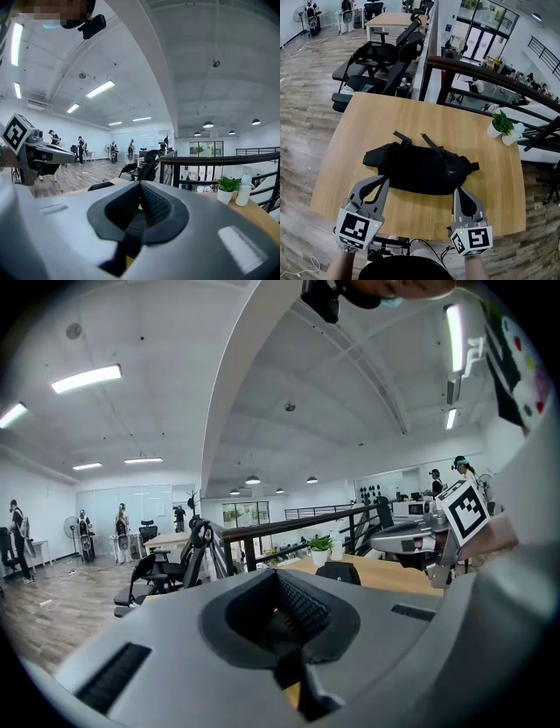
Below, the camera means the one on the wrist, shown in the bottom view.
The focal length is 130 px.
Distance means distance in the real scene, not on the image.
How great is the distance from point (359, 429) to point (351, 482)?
3296 mm

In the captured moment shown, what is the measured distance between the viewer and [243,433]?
3937mm

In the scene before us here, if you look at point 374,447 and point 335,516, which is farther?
point 374,447

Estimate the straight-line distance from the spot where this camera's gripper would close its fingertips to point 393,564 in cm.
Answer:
84.2

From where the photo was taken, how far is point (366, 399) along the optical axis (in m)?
2.547

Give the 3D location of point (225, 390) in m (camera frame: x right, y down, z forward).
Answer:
(-0.475, -0.995, 0.897)

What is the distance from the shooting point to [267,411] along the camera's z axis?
310.8 cm

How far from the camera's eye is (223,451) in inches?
187.59

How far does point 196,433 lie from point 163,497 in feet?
8.253

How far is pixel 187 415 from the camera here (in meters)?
2.587

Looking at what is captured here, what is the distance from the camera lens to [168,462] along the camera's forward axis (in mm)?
3925

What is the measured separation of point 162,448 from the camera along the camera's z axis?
3490 mm

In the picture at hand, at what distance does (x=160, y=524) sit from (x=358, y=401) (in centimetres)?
714.0

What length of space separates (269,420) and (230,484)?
4987 millimetres

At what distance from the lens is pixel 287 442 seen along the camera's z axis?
4850mm

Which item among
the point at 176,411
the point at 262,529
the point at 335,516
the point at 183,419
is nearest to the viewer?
the point at 262,529

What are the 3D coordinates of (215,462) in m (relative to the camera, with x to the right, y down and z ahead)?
(-2.823, -1.834, 5.360)

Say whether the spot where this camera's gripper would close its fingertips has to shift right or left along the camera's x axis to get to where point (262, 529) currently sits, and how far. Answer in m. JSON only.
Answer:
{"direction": "left", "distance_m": 0.125}

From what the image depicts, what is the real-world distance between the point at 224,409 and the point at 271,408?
2446 millimetres

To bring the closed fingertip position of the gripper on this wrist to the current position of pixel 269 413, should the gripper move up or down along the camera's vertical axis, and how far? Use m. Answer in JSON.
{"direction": "up", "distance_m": 2.533}

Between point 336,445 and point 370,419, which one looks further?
point 336,445

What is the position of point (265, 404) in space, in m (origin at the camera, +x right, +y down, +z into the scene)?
(-0.347, -2.495, 2.811)

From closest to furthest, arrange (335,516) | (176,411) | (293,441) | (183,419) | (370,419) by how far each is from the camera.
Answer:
(335,516)
(176,411)
(183,419)
(370,419)
(293,441)

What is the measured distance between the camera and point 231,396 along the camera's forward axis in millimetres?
984

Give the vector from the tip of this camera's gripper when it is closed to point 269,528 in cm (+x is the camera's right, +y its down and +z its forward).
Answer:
(-8.4, 13.0, 83.6)

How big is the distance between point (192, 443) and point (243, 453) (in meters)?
2.001

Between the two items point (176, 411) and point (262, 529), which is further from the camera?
point (176, 411)
